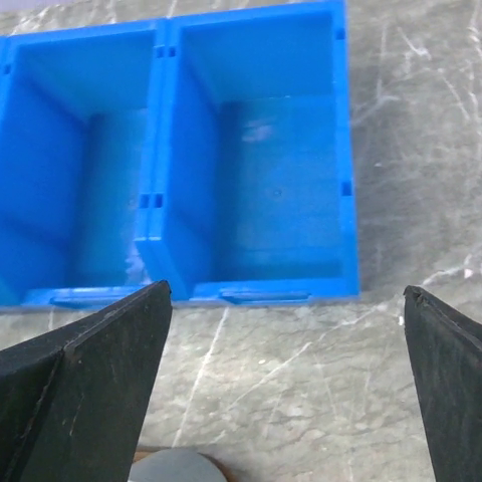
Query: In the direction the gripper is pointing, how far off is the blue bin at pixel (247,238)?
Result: 193mm ahead.
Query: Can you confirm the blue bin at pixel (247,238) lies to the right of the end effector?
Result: no
